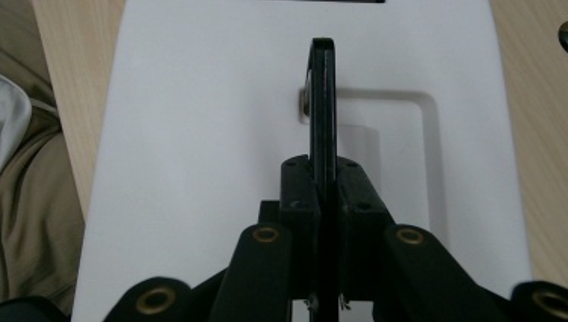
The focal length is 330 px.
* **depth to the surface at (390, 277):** 6.8 centimetres
